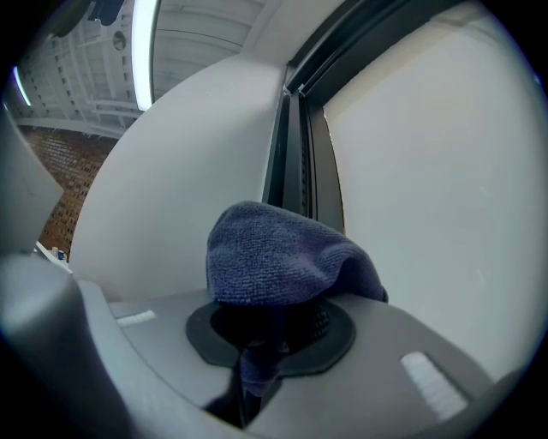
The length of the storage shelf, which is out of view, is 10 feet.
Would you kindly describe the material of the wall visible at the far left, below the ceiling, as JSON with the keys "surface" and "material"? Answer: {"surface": "wall", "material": "brick"}
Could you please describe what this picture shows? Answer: A wide-angle view from a gripper shows a dark blue cloth in front of pale panels and a dark vertical frame, with a white ceiling and a bright strip light at the upper left.
The blue cloth at 282,256 is how far from the camera (mm)? Answer: 66 mm or so.
Camera-to-surface at 246,166 range (mm)? Answer: The camera is 229 mm from the surface at 246,166.
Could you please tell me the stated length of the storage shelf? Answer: 10 feet.
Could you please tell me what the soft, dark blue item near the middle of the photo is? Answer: It is a bunched-up cloth.
